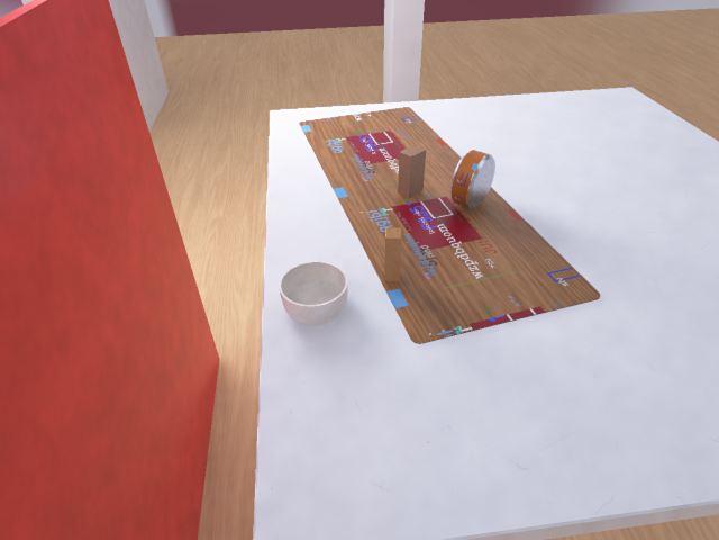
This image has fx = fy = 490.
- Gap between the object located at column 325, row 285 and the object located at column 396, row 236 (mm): 54
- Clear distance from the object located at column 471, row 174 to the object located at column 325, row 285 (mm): 236
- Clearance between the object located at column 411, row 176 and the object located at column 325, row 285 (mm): 233
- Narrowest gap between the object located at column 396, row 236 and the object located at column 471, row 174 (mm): 162
